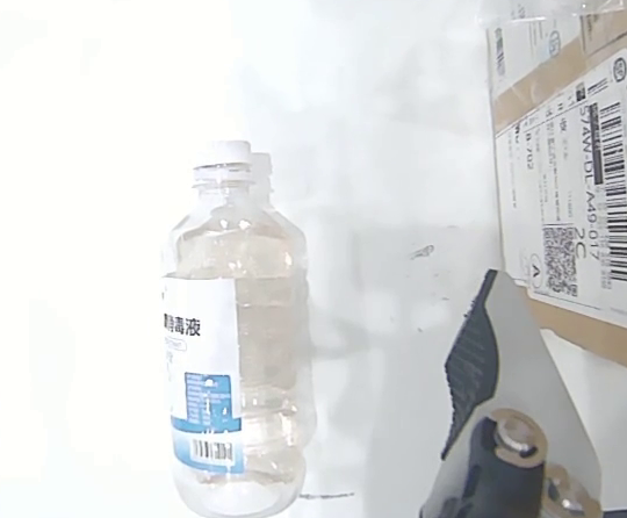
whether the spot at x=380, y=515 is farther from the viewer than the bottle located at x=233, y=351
yes
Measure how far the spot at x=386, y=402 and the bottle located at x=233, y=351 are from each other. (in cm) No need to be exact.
approx. 11 centimetres
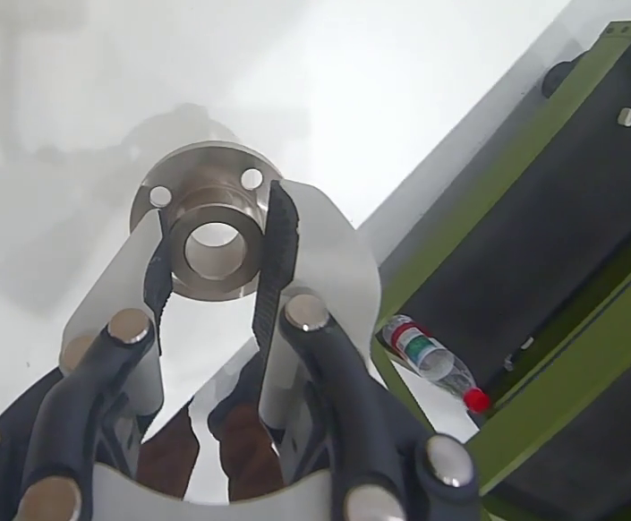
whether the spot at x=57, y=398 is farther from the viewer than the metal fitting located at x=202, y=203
no
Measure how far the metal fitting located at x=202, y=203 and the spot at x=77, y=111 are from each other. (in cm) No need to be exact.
approx. 8 centimetres
